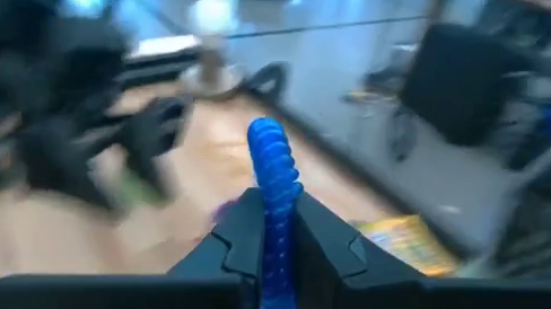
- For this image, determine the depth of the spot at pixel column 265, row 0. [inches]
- 162.5 in
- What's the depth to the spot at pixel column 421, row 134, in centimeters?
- 235.8 cm
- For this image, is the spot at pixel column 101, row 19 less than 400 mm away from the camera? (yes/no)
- yes
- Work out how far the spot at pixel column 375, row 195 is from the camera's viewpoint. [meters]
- 0.477 m
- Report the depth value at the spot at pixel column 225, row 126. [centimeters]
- 54.1 cm
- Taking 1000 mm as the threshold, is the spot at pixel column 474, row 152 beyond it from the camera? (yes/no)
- yes
